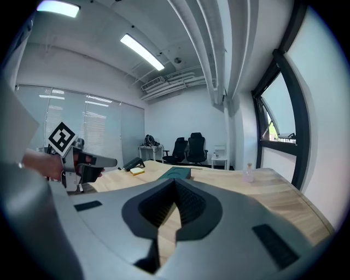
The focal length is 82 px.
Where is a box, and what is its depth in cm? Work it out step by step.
Position in the image: (176, 174)
Endpoints: (164, 173), (190, 173)
Apparent size = 190 - 164 = 26 px
Real size ≈ 17.3 cm
Depth = focal length · real size / apparent size = 82 · 17.3 / 26 = 54.6 cm
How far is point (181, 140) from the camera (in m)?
2.788
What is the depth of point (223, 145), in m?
2.317
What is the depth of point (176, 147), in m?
2.832
